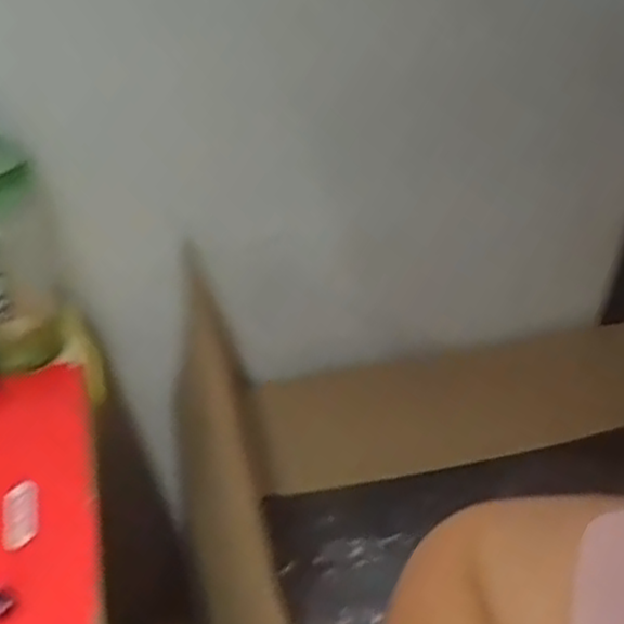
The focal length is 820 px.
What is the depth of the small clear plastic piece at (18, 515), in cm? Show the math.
Edges: (21, 481), (20, 549)
Actual size ≈ 4.2 cm
Size in pixels = √((21 - 20)² + (549 - 481)²) = 68 px
Distance = focal length · actual size / size in pixels = 820 · 4.2 / 68 = 50.6 cm
